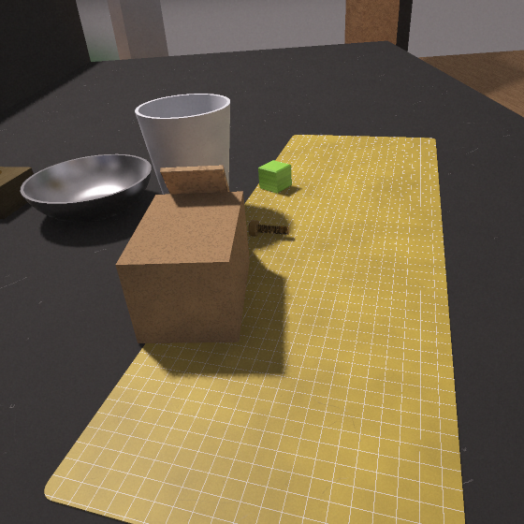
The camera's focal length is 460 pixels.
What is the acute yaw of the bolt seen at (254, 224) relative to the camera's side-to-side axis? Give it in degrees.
15
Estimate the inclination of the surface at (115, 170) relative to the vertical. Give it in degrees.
34
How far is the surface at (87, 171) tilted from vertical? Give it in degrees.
32
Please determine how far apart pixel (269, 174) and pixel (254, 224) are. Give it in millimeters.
102
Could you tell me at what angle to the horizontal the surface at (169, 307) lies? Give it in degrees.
90
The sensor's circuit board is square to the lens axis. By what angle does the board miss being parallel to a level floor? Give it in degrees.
57
